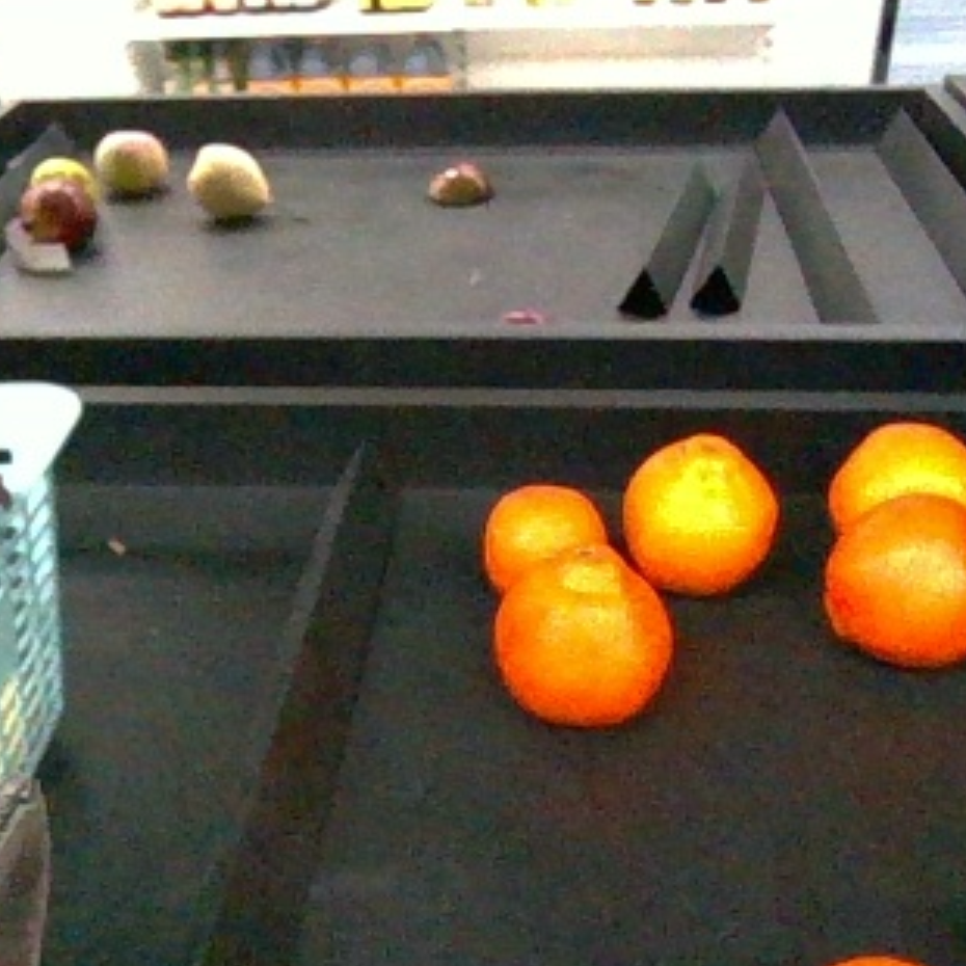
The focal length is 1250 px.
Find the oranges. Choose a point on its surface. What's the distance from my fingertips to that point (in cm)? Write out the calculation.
Where the fingertips would meet: at (550, 829), depth ≈ 10.0 cm
Oranges: at (705, 512), depth ≈ 76.7 cm
Forward = object depth - fingertip depth = 76.7 - 10.0 = 66.7 cm
Right of the fingertips ≈ 14.8 cm
Down from the fingertips ≈ -4.6 cm
Distance = √(forward² + right² + down²) = √(66.7² + 14.8² + (-4.6)²) = 68.5 cm
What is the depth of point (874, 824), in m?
0.63
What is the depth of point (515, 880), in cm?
62.3
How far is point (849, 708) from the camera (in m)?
0.70
